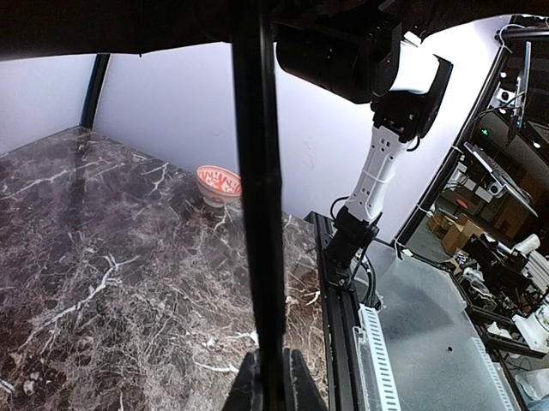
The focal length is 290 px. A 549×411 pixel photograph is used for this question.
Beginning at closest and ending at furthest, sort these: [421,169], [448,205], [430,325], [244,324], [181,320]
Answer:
1. [181,320]
2. [244,324]
3. [430,325]
4. [421,169]
5. [448,205]

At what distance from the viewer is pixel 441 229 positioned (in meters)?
3.863

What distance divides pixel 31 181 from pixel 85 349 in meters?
0.353

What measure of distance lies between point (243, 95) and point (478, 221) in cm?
510.4

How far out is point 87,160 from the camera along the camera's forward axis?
0.565m

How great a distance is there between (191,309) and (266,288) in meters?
0.345

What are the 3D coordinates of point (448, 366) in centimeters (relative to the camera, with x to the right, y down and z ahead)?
(36.1, 31.9, 45.1)

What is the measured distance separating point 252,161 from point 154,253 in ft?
1.386

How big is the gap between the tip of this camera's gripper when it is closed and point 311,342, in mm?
350

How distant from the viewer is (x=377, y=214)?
525 millimetres

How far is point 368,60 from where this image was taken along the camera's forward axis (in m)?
0.152

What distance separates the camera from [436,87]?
12.63 inches

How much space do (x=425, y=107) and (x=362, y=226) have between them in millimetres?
267

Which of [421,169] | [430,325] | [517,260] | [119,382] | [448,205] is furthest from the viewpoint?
[448,205]

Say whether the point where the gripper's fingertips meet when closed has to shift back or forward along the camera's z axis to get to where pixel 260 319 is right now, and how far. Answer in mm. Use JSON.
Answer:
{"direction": "back", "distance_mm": 24}

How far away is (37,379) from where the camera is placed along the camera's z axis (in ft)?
0.631

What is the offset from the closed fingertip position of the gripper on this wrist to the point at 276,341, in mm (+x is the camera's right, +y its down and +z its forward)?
(0, -20, -22)

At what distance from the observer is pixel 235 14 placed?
4.8 centimetres

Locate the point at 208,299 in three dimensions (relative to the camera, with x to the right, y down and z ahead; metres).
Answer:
(-0.085, 0.132, 0.402)

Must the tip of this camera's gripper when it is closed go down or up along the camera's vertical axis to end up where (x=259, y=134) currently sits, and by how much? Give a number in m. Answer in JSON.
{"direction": "up", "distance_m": 0.068}

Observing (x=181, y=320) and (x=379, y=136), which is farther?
(x=379, y=136)

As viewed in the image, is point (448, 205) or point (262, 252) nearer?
point (262, 252)

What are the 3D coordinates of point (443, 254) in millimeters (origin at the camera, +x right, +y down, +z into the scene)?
(2353, 639, 3409)

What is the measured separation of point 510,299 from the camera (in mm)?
2522

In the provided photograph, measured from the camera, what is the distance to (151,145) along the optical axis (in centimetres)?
78.9

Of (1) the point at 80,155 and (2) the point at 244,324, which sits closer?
(2) the point at 244,324

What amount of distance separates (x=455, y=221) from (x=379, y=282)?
12.885ft
